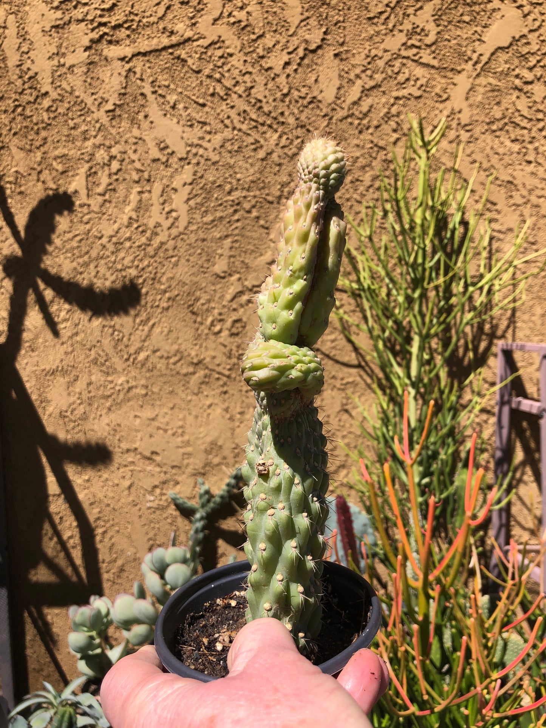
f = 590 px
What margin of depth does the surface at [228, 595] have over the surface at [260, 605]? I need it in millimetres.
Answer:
52
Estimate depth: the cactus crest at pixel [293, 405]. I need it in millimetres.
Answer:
233
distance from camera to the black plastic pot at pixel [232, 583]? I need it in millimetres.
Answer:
295
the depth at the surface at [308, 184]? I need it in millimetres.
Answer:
225
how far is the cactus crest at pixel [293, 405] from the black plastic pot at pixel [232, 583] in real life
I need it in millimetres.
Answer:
116
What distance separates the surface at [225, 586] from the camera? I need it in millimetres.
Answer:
293
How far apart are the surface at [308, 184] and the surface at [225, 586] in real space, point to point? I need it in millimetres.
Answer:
196
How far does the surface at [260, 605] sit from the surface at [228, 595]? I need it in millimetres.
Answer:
57
